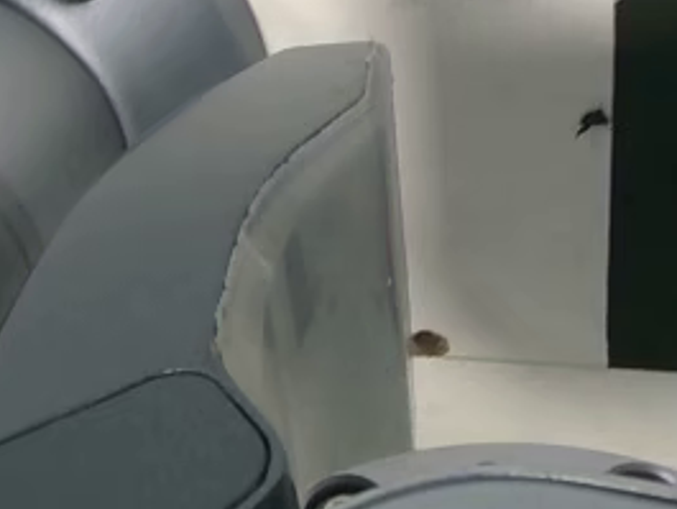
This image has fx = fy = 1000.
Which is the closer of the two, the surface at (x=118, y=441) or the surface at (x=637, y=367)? Looks like the surface at (x=118, y=441).
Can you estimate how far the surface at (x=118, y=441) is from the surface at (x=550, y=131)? It comes to 13.2 cm.
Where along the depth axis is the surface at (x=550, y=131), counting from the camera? Roughly 18.6 cm from the viewpoint.
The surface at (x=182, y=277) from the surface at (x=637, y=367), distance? Around 15.9 cm, point to point.
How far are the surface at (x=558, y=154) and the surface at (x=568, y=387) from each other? I get 6.4 cm.
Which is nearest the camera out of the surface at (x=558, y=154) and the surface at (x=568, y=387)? Should be the surface at (x=558, y=154).
